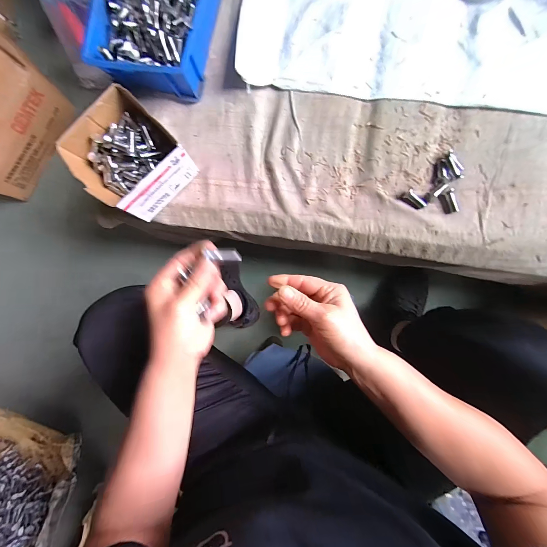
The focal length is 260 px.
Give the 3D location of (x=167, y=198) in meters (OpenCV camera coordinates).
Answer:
(-0.178, -0.126, 0.437)

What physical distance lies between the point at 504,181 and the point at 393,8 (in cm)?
32.8

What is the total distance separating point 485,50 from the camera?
405mm

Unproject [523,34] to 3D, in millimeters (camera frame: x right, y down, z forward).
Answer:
(390, -373, 405)

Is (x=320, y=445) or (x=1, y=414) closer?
(x=320, y=445)

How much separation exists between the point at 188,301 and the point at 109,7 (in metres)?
0.497

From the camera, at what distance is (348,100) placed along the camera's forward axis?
1.429 ft

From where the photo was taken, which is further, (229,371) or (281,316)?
(229,371)

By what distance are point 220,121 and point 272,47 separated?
0.154 m

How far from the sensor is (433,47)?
1.363 feet

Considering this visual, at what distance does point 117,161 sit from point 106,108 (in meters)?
0.077

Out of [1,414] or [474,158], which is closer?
[474,158]

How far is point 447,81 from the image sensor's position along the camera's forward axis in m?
0.411

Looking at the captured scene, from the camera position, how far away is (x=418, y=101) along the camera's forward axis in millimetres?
415

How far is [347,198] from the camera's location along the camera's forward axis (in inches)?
16.60

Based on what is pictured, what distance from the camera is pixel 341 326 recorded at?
9.96 inches

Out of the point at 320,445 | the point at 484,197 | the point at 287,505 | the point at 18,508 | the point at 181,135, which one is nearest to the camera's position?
the point at 287,505

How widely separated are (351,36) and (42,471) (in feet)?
4.353

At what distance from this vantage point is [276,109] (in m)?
0.446

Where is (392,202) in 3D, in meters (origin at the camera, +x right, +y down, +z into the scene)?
(0.187, -0.110, 0.408)

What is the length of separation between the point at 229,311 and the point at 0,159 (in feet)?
2.568

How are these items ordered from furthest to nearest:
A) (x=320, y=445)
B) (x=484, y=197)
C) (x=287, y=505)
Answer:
(x=484, y=197) → (x=320, y=445) → (x=287, y=505)

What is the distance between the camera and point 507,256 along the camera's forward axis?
0.393m
